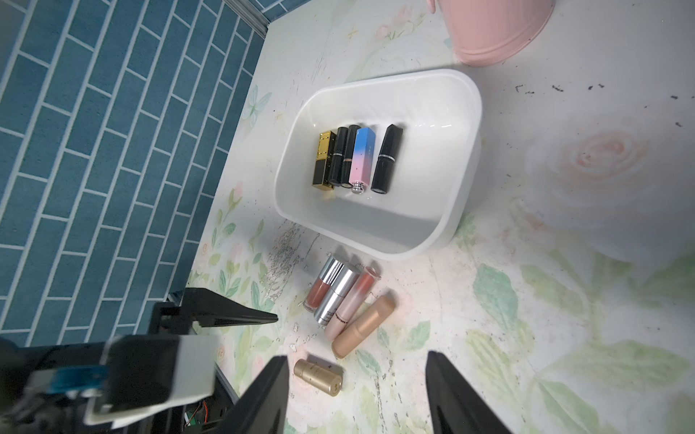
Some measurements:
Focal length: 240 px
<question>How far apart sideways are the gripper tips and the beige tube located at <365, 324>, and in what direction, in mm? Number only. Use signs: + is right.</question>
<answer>14</answer>
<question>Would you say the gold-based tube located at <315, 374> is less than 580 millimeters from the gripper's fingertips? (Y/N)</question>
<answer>Y</answer>
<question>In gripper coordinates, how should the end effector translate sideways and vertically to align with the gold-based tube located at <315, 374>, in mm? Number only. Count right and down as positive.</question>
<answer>[-44, 190]</answer>
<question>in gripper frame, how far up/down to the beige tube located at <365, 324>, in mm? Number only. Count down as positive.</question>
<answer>121</answer>
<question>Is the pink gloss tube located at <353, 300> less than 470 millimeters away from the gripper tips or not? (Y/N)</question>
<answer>Y</answer>
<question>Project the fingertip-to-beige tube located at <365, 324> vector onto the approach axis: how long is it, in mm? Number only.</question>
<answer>130</answer>
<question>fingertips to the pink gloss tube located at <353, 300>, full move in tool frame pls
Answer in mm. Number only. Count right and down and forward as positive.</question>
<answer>[1, 111, 154]</answer>
